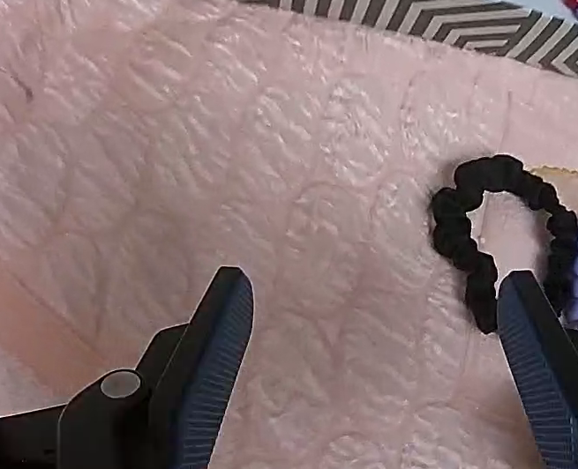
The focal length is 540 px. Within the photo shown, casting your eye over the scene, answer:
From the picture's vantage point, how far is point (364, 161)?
0.19 meters

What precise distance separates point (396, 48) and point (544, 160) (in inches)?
3.04

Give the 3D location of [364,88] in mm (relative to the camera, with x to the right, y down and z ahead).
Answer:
(28, -56, 201)

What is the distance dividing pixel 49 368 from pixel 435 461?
4.83 inches

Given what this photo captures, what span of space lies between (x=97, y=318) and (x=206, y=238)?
44 mm

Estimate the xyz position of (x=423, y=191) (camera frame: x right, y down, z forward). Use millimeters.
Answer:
(48, -15, 191)

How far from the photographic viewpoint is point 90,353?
0.522 ft

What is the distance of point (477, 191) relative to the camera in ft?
0.61

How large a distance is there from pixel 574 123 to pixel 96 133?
0.642 ft

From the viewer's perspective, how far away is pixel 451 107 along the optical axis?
0.671ft

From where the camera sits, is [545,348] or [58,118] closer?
[545,348]

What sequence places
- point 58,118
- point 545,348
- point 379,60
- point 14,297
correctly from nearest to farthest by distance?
point 545,348
point 14,297
point 58,118
point 379,60

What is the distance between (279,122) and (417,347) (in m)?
0.09

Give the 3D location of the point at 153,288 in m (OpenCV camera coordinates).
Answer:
(-0.043, 0.018, 0.168)

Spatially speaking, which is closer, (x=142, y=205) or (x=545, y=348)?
(x=545, y=348)

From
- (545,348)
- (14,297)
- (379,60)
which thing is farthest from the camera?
(379,60)

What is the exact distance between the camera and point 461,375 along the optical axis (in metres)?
0.17

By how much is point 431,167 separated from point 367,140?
26 mm

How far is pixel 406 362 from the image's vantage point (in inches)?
6.66

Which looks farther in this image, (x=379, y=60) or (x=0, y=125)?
(x=379, y=60)

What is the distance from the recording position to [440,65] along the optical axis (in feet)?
0.69

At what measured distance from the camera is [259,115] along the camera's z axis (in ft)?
0.63

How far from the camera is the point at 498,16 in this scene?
0.622 feet
